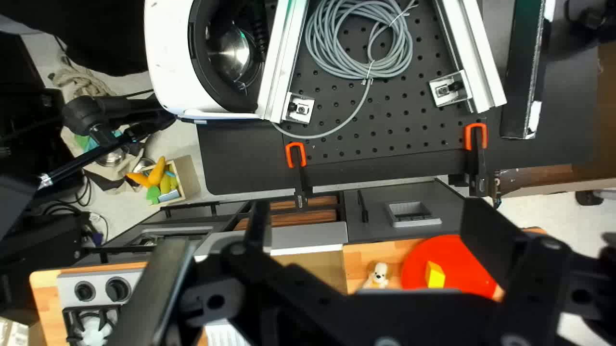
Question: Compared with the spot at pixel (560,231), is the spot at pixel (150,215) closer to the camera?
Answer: no

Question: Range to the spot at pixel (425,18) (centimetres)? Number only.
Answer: 54

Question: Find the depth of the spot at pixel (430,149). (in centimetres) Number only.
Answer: 58

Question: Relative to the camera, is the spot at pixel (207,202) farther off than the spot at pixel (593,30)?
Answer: yes

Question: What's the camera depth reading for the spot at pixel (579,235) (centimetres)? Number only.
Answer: 124

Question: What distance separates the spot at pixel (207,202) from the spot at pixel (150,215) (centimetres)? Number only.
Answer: 34

